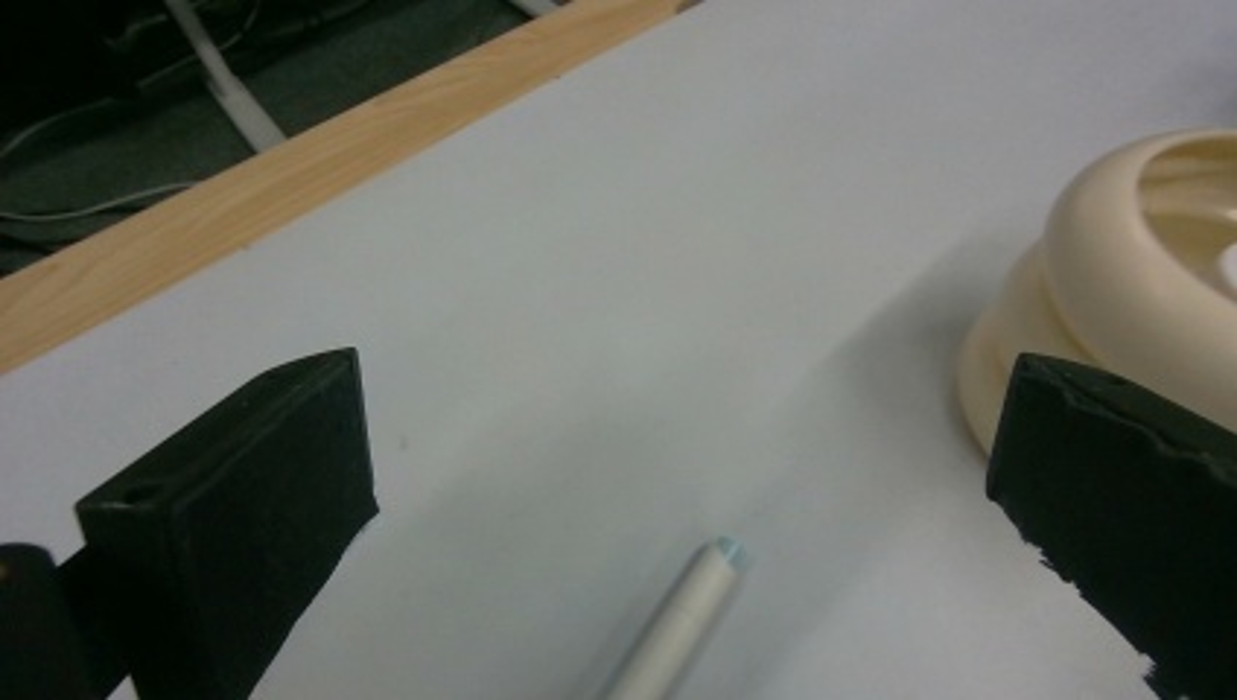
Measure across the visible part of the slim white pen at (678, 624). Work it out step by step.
Real size: about 1.4 cm
Edges: (660, 613), (700, 638)
Size in the image = sqrt((700 - 660)^2 + (638 - 613)^2) = 47 px
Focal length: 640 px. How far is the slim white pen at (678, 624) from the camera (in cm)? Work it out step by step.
Distance = focal length * real size / size in the image = 640 * 1.4 / 47 = 19.1 cm
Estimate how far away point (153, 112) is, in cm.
146.2
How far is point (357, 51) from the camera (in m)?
1.57
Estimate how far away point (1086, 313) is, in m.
0.17
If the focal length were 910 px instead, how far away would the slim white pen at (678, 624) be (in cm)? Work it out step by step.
Distance = focal length * real size / size in the image = 910 * 1.4 / 47 = 27.1 cm
